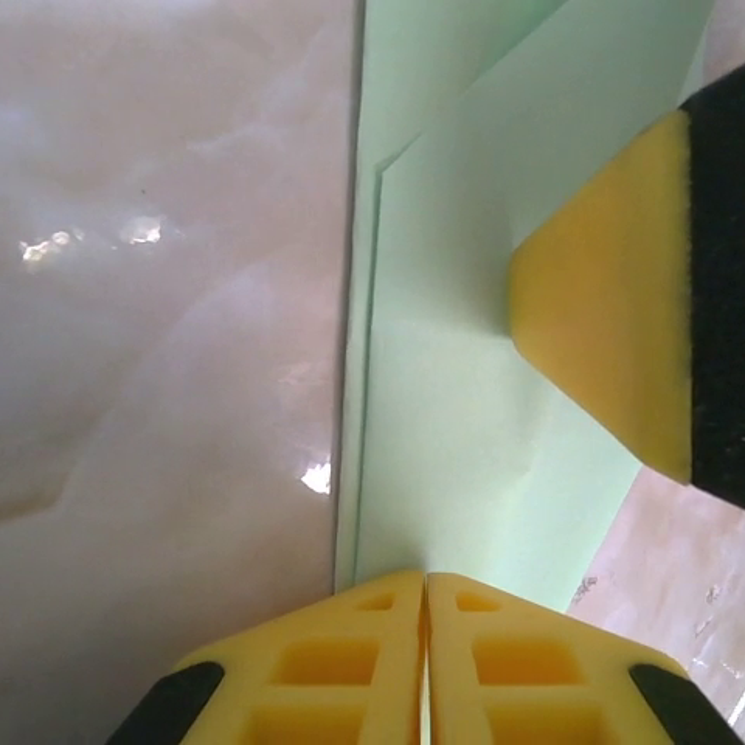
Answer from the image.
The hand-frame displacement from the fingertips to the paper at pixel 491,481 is 1.1 cm right, 1.0 cm up and 1.8 cm forward.
